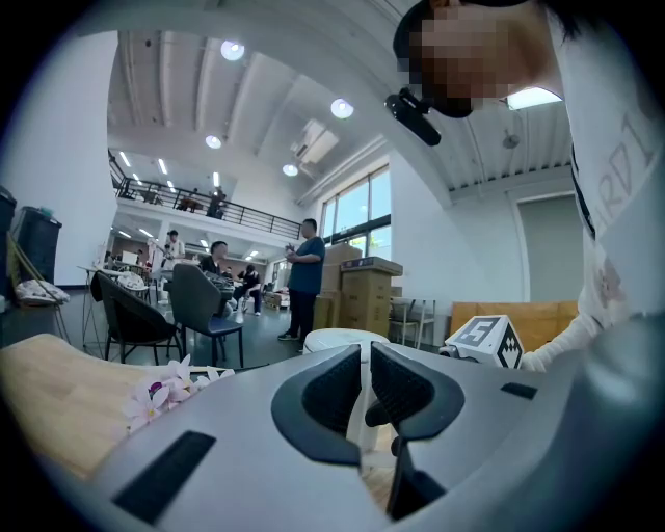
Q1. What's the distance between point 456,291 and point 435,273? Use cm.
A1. 46.6 cm.

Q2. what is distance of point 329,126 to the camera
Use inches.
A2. 139.5 in.

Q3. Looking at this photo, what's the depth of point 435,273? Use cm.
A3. 248.5 cm.

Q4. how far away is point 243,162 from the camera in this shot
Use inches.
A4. 200.5 in.

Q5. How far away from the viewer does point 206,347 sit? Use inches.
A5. 53.2 in.

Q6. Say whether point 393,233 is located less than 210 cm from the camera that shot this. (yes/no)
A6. No.

